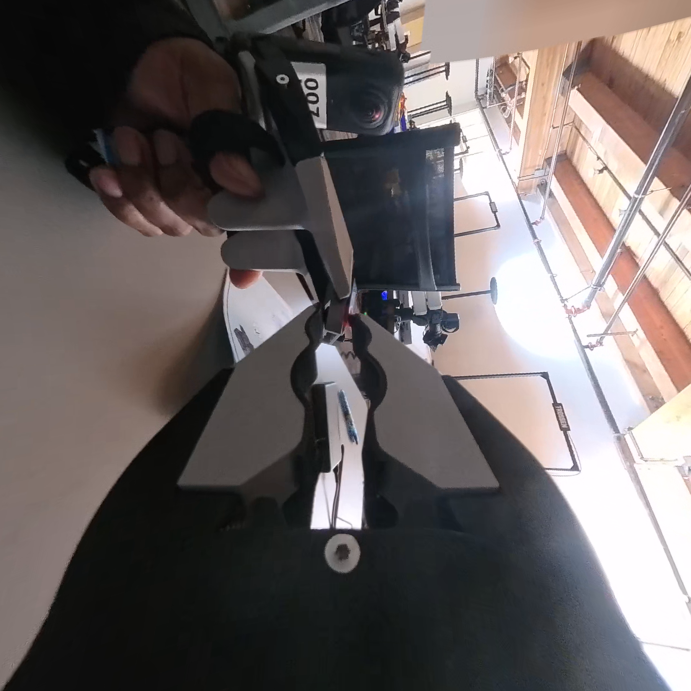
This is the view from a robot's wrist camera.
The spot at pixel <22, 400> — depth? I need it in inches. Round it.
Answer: 6 in
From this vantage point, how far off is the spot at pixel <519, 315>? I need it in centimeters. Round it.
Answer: 444 cm
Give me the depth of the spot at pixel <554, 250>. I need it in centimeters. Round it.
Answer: 487 cm
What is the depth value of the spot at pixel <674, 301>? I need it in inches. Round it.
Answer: 130 in
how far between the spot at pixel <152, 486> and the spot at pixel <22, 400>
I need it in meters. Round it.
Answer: 0.14 m
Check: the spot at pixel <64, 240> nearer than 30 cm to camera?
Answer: yes
